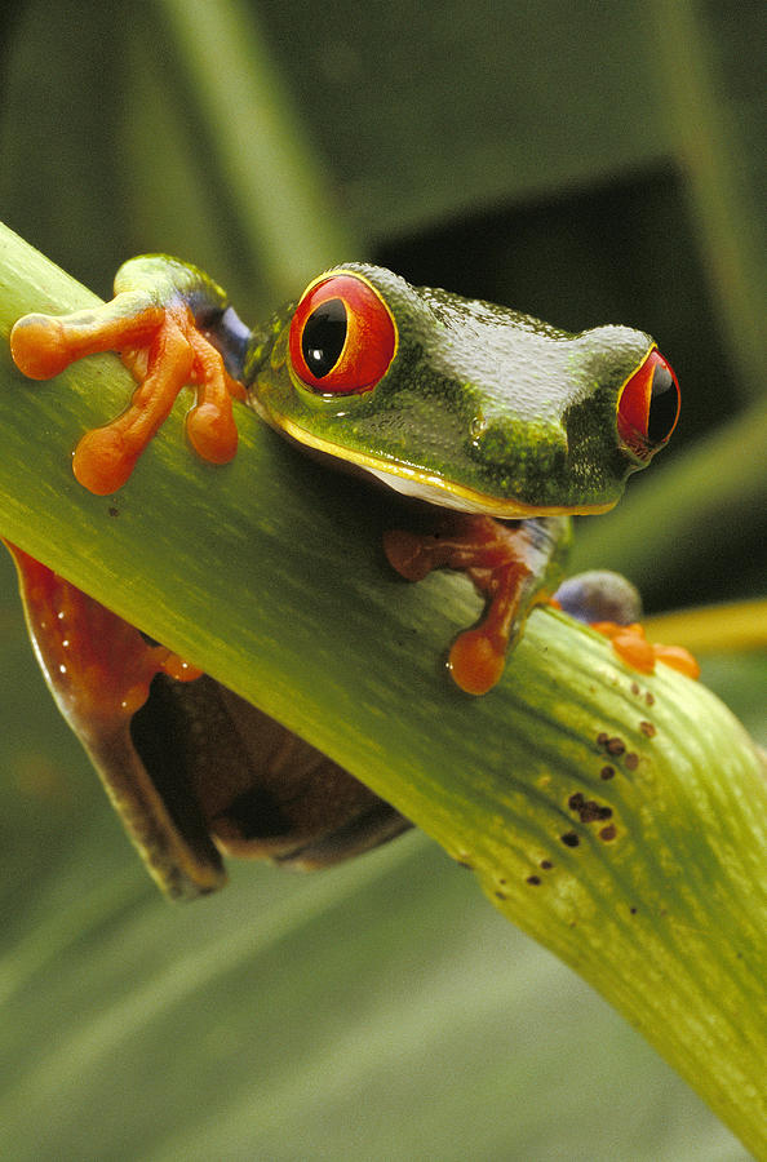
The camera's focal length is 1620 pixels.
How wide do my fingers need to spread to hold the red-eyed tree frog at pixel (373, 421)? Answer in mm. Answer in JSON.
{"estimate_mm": 27}
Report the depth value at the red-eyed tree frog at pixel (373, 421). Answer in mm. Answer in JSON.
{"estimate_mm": 79}
